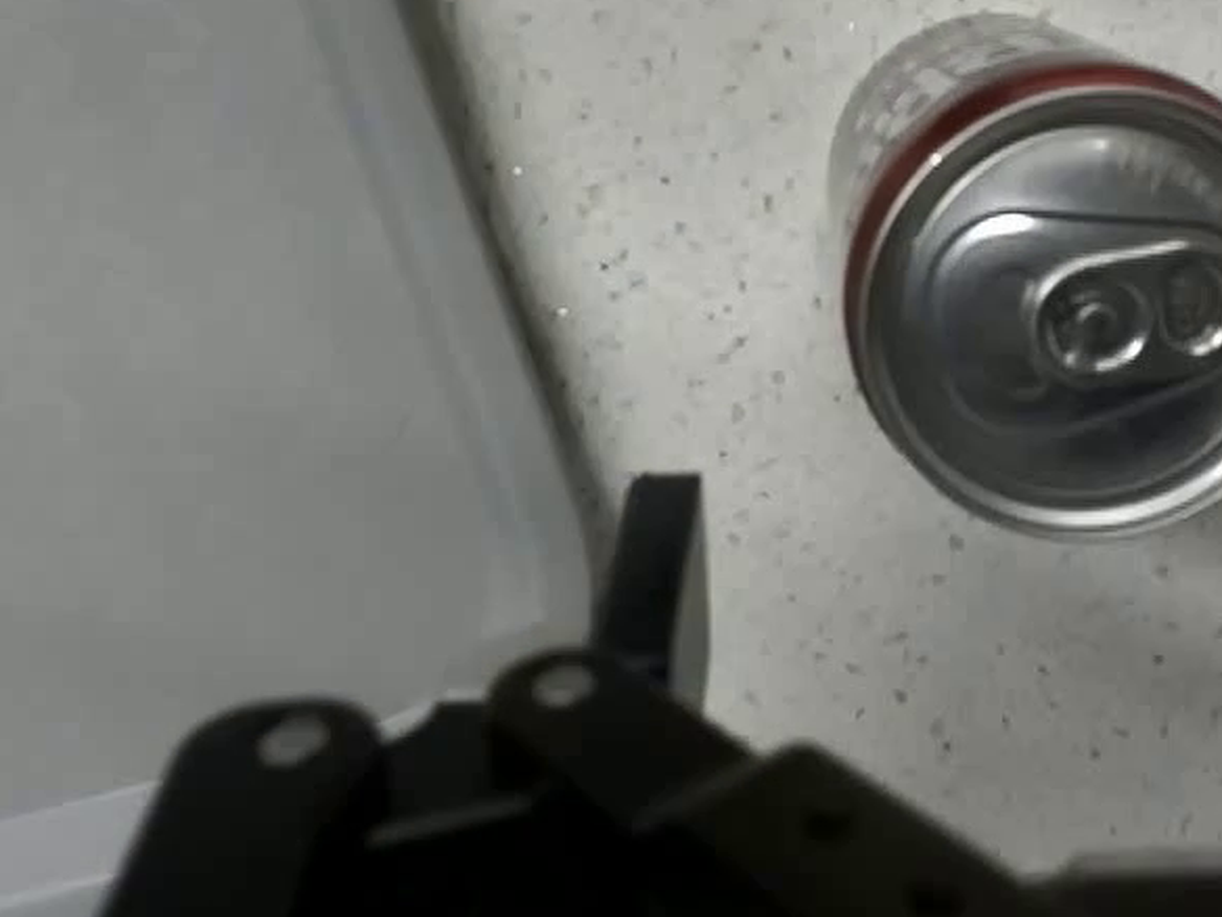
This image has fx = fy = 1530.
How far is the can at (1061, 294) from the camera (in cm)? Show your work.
True size ≈ 5.5 cm
Edge pixels: (974, 511), (1152, 70)
Size in the image = √((1152 − 974)² + (511 − 70)²) = 476 px
Depth = focal length × true size / size in the image = 1530 × 5.5 / 476 = 17.7 cm
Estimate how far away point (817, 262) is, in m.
0.278
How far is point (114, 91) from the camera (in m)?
0.264
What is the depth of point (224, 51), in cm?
26.3
